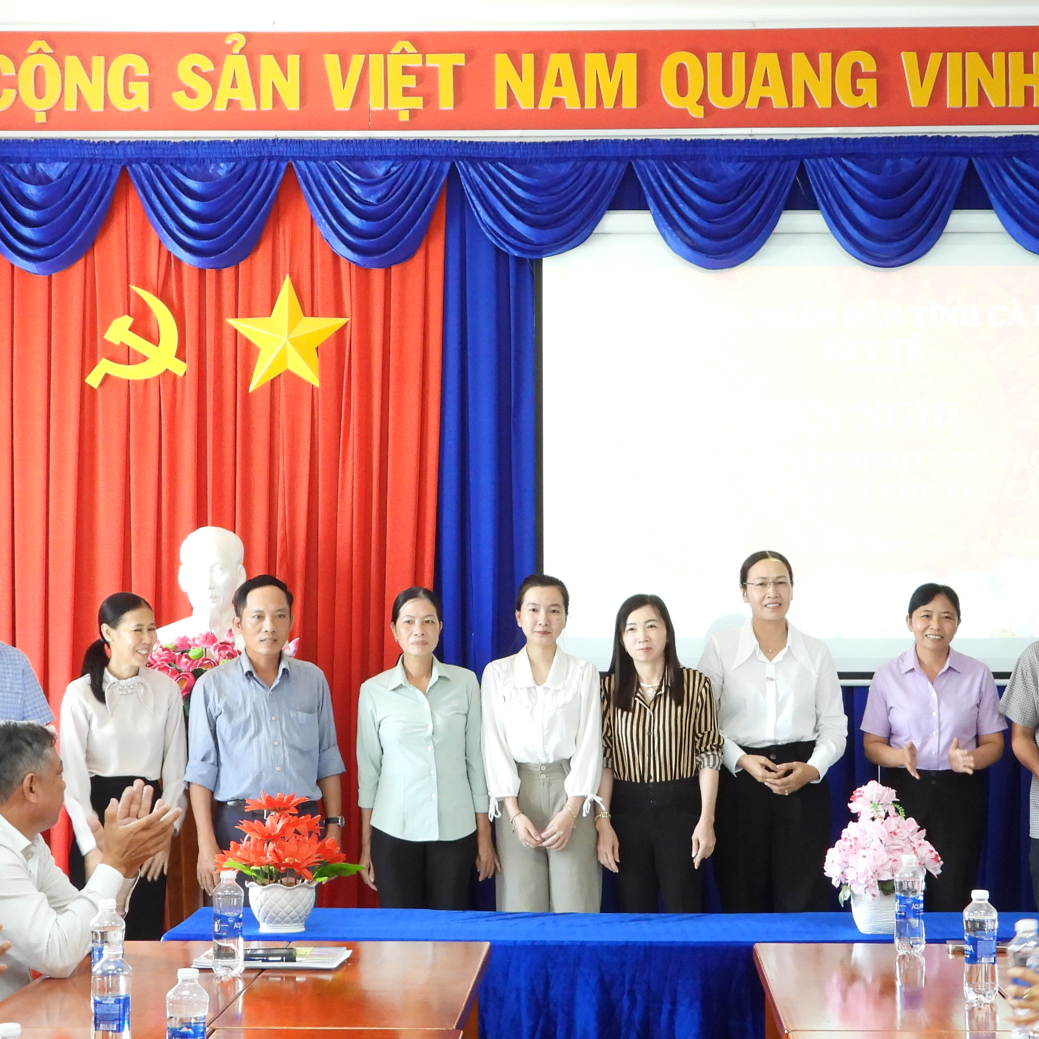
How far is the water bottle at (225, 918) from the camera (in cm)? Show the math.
Endpoints: (227, 870), (227, 977)
Real span ~ 21.5 cm
Apparent span = 977 - 870 = 107 px
Focal length ~ 2620 px
Distance = focal length * real span / apparent span = 2620 * 21.5 / 107 = 526.4 cm
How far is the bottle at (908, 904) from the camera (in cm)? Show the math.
Endpoints: (910, 854), (908, 954)
Real span ~ 22.2 cm
Apparent span = sqrt((910 - 908)**2 + (954 - 854)**2) = 100 px
Distance = focal length * real span / apparent span = 2620 * 22.2 / 100 = 581.6 cm
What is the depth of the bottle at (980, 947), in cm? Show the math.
Endpoints: (980, 889), (980, 1004)
Real span ~ 22.5 cm
Apparent span = 1004 - 889 = 115 px
Distance = focal length * real span / apparent span = 2620 * 22.5 / 115 = 512.6 cm
